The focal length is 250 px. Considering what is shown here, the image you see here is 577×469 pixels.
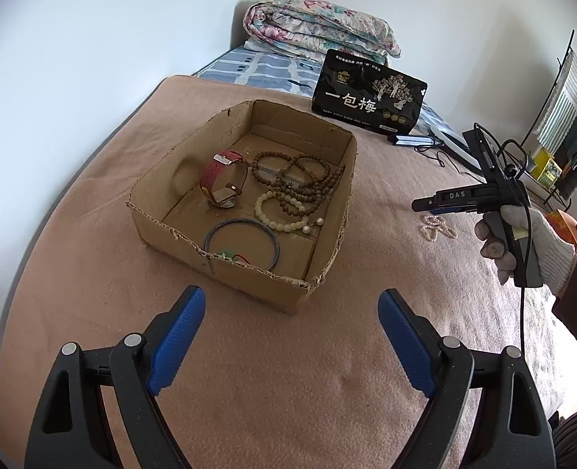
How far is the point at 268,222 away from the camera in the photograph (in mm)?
256

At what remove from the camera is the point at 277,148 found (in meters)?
0.357

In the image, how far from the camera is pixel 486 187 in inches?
8.68

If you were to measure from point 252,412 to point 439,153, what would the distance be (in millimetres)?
668

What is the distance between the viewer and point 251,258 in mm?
231

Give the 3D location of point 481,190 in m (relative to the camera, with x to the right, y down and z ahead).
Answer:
(0.229, -0.050, 0.225)

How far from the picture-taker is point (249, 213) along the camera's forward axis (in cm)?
26.4

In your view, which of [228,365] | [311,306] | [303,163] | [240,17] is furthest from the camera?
[240,17]

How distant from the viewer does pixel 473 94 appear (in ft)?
4.302

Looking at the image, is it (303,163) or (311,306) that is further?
(303,163)

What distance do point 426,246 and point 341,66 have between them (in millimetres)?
378

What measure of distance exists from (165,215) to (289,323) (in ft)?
0.531

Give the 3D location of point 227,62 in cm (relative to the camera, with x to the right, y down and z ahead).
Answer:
(-21.8, -61.0, 71.1)

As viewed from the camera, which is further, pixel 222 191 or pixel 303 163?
pixel 303 163

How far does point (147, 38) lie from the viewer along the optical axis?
29.8cm

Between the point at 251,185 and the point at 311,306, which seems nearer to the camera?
the point at 311,306

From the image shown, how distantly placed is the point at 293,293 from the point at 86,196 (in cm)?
27.1

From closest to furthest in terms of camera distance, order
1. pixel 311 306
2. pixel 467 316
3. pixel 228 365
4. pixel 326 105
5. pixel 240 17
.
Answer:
1. pixel 228 365
2. pixel 311 306
3. pixel 467 316
4. pixel 326 105
5. pixel 240 17

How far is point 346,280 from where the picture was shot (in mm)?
246

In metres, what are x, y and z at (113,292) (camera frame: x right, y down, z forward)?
(-0.159, 0.054, 0.180)

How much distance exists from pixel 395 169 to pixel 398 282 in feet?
0.803

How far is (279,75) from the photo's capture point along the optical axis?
2.207ft

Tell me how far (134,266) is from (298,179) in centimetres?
21.9
